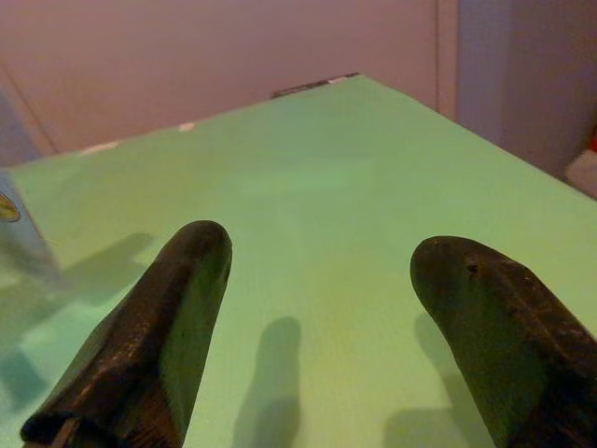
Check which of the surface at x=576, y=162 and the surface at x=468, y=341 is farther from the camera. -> The surface at x=576, y=162
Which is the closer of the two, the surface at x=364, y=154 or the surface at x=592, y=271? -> The surface at x=592, y=271
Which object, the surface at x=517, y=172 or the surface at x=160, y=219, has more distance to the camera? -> The surface at x=160, y=219
